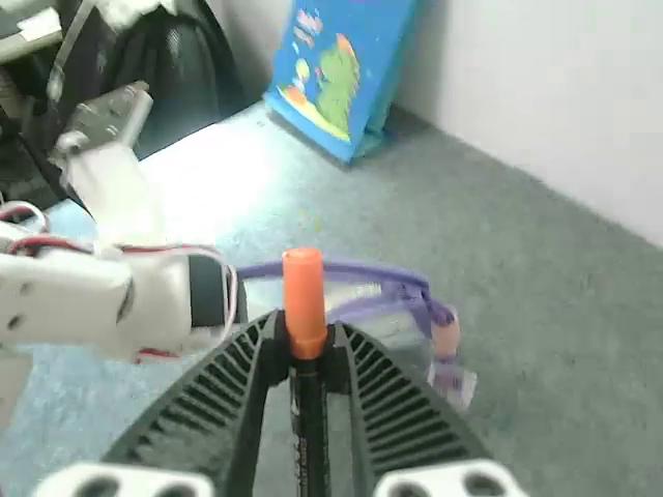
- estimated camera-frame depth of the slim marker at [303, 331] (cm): 12
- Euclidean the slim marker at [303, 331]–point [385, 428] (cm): 4
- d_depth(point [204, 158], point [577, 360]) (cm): 24
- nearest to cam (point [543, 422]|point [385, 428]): point [385, 428]
